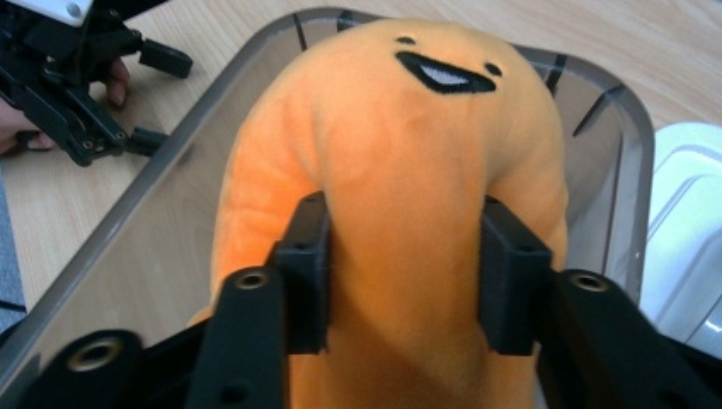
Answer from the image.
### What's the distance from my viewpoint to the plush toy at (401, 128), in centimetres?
8.6 centimetres.

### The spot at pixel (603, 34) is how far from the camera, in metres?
0.317 metres.

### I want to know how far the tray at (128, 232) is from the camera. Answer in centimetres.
13.1 centimetres.

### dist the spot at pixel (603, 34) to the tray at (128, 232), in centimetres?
38.0 centimetres.

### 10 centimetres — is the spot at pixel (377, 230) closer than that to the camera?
Yes.

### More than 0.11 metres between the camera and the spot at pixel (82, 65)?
Yes.

